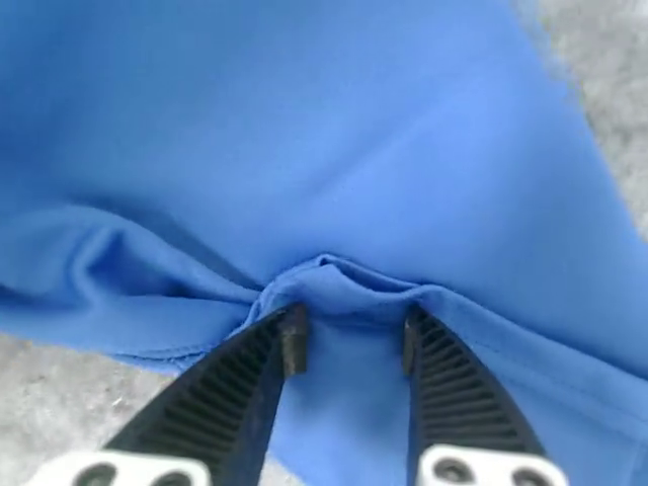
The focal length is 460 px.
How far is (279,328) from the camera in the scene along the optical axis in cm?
11.5

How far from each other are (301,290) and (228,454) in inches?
1.97

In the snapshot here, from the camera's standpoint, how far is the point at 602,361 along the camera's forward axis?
0.410 feet

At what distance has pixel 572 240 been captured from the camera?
0.384ft

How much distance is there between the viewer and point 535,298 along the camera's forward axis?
122mm

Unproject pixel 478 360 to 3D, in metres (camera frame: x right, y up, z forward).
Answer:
(0.035, -0.027, 0.102)

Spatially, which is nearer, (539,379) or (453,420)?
(453,420)

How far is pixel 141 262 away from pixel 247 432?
5.8 cm

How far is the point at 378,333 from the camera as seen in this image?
12.8 centimetres

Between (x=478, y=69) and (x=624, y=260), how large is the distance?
0.200 ft

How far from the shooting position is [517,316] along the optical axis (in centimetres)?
12.4

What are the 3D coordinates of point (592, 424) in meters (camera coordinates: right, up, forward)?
(0.077, -0.052, 0.130)

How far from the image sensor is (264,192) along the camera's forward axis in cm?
11.9

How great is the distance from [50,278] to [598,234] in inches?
5.58

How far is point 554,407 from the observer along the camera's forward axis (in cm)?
12.9

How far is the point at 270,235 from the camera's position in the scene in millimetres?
122

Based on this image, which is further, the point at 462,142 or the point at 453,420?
the point at 462,142

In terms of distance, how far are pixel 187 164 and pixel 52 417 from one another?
0.293 feet

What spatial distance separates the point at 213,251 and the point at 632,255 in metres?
0.109

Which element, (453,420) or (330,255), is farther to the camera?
(330,255)

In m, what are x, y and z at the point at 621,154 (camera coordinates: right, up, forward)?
(0.077, 0.021, 0.117)
